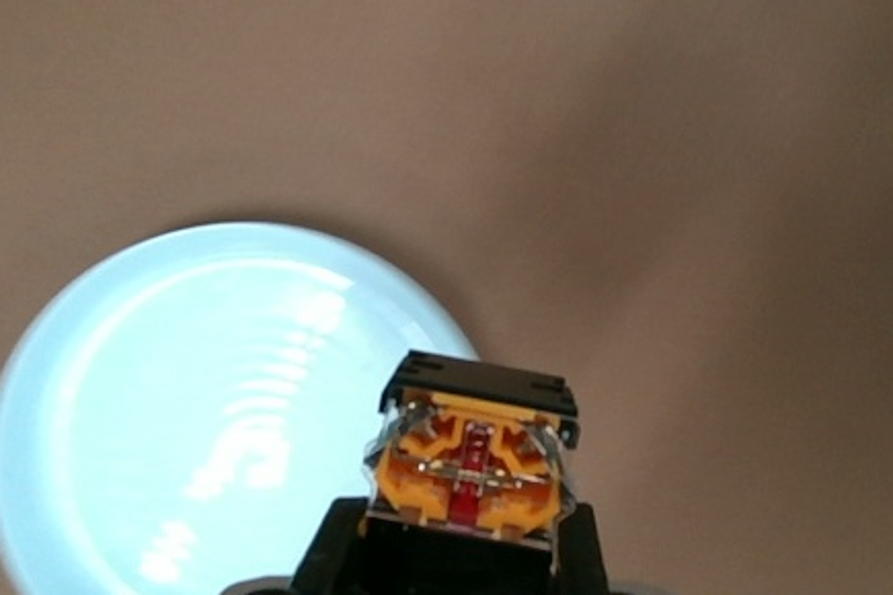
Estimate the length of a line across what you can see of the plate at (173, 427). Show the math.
True size: about 17.5 cm
Edges: (21, 594), (350, 246)
Size in the image = sqrt((350 - 21)^2 + (594 - 246)^2) = 479 px
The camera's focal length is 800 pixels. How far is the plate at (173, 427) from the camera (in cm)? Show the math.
Distance = focal length * true size / size in the image = 800 * 17.5 / 479 = 29.2 cm
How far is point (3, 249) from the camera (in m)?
0.30
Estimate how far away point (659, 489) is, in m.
0.32
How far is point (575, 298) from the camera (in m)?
0.31
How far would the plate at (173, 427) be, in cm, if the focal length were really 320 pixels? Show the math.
Distance = focal length * true size / size in the image = 320 * 17.5 / 479 = 11.7 cm
